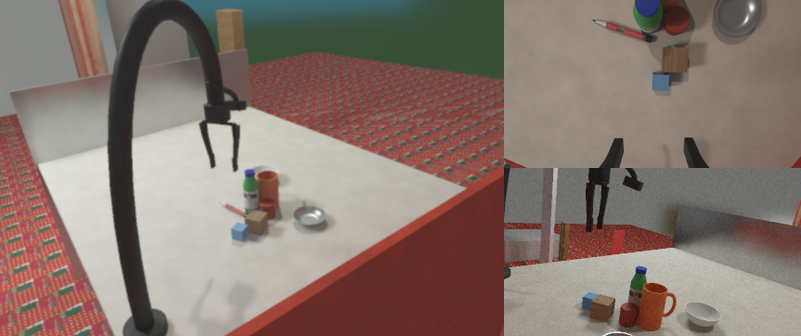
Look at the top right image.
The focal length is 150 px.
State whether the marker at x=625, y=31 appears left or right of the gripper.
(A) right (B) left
B
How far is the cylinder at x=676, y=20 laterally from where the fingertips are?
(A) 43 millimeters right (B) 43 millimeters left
A
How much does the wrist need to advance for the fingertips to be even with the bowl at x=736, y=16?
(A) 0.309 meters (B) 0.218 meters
B
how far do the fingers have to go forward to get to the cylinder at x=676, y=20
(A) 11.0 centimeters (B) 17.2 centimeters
B
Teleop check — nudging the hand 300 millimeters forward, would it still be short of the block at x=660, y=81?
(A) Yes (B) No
B
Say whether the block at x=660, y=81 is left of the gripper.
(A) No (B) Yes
A
